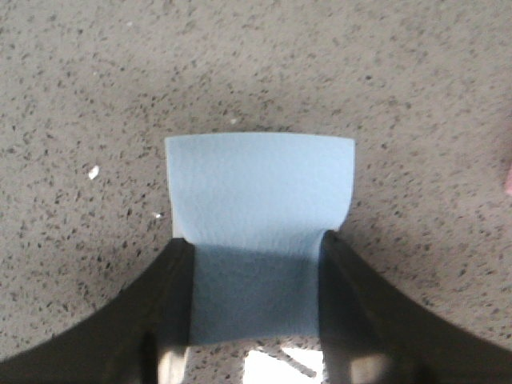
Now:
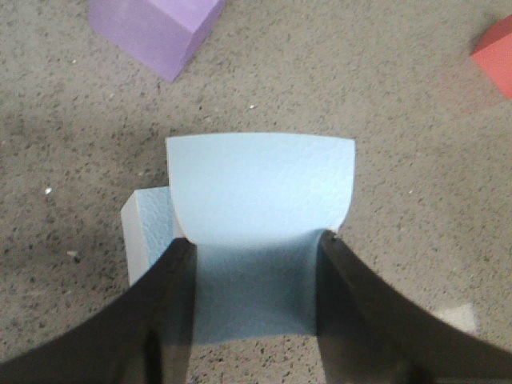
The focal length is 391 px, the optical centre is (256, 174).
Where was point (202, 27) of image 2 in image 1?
out of view
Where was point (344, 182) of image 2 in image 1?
moved
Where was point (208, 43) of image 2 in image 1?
out of view
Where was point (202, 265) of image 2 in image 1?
moved
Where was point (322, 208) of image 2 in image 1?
moved
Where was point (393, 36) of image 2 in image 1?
out of view
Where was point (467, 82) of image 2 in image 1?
out of view
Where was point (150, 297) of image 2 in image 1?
on the gripper
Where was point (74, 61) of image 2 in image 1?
out of view
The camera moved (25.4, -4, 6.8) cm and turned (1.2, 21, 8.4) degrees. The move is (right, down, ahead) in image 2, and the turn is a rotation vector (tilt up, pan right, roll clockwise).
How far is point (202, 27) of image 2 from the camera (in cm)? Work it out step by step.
In image 1: out of view, so can't triangulate
Depth ≈ 21.7 cm
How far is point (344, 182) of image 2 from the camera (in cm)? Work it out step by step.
In image 1: it moved, so can't triangulate
Depth ≈ 12.3 cm
